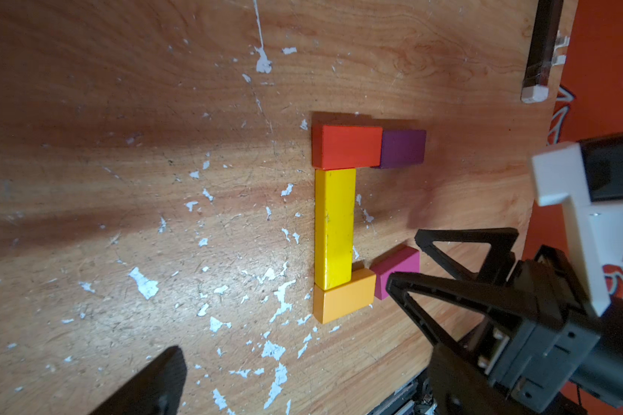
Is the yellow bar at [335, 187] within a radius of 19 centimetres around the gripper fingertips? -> yep
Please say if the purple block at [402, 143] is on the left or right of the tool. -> right
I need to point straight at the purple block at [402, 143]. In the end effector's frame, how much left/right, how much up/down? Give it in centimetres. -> 8.3 centimetres to the right; 4.4 centimetres up
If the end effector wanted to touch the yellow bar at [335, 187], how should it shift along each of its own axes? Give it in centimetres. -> 2.3 centimetres to the right; 2.2 centimetres up; 11.4 centimetres forward
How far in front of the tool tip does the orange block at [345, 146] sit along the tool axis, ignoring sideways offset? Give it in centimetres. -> 12.2 centimetres
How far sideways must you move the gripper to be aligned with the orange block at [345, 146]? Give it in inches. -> 1.1 inches to the right
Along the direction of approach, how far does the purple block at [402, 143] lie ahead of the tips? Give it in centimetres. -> 15.6 centimetres
